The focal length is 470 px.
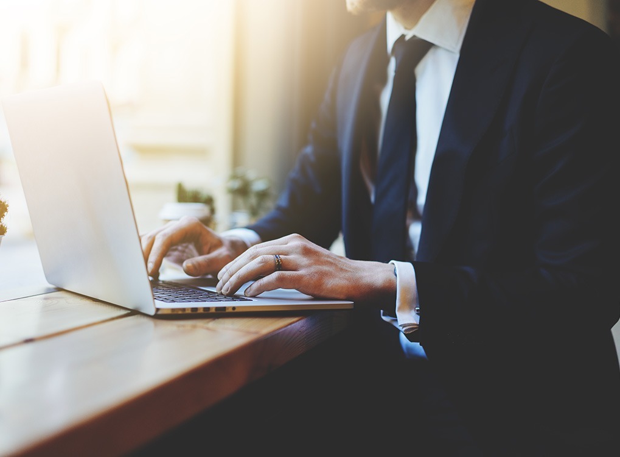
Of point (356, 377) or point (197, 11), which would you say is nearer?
point (356, 377)

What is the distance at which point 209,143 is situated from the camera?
2400mm

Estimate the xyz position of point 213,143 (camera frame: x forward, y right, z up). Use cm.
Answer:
(236, -48, 42)

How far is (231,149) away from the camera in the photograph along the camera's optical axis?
7.63 feet

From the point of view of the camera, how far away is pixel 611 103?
0.79 m

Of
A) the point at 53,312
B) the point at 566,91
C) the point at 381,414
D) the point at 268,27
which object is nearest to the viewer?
the point at 53,312

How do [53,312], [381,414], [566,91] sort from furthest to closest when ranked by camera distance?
[381,414], [566,91], [53,312]

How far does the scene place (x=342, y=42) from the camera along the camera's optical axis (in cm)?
221

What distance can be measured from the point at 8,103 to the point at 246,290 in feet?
1.40

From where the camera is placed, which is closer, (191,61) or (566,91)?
(566,91)

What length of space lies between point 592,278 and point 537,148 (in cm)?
24

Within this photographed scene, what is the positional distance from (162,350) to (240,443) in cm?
23

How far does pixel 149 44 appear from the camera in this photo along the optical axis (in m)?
2.40

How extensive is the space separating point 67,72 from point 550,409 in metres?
2.22

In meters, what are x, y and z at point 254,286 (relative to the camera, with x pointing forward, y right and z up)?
(0.67, -0.08, -0.08)

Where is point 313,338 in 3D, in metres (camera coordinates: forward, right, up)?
(0.63, 0.00, -0.15)

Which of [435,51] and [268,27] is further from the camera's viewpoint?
[268,27]

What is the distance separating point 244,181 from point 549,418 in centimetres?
138

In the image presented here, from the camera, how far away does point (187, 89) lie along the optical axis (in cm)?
247

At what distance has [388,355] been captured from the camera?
42.6 inches

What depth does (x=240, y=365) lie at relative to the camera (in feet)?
1.55

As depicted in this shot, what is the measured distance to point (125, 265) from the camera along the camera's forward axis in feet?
1.83

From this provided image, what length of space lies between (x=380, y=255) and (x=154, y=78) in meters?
1.87
